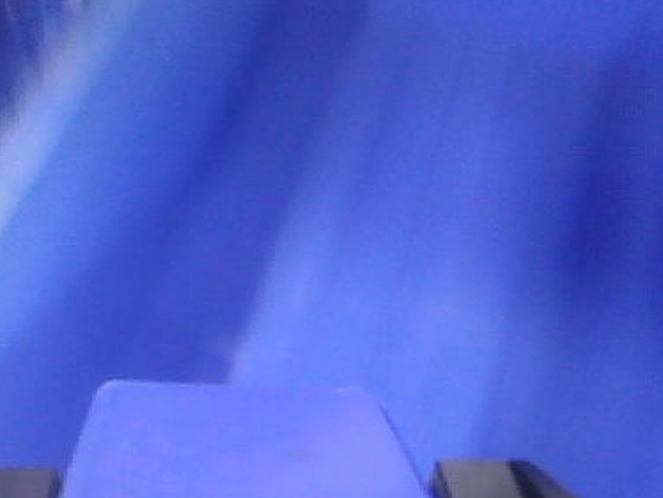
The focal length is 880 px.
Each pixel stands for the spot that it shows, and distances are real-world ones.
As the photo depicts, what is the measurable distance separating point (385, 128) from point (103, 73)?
0.238 meters

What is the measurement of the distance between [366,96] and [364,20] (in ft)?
0.226

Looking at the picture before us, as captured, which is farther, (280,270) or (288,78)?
(288,78)

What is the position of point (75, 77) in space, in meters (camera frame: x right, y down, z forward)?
(-0.096, -0.065, 0.323)

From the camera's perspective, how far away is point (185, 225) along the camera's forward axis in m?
0.479

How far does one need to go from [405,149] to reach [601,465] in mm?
210

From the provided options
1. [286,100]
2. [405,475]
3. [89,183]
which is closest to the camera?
[405,475]

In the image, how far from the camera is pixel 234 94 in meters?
0.526

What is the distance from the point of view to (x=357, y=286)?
0.473 meters

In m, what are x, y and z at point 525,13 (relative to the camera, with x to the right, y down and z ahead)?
(0.121, -0.148, 0.574)

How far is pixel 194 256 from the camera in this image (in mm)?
475

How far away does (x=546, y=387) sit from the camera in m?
0.449

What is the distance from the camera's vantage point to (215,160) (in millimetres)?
507

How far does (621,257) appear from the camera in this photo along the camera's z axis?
50.0 cm

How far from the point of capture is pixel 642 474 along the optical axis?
16.81 inches

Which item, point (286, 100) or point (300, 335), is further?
point (286, 100)

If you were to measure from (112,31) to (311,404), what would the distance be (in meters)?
0.259

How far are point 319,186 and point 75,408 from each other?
19.6 cm

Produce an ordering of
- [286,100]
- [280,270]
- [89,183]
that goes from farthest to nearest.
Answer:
[286,100] > [280,270] > [89,183]

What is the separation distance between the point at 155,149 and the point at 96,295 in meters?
0.077

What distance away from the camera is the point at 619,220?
51.4cm

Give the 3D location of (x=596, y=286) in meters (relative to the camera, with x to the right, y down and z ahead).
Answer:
(0.141, 0.021, 0.487)

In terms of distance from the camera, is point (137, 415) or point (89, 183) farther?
point (89, 183)
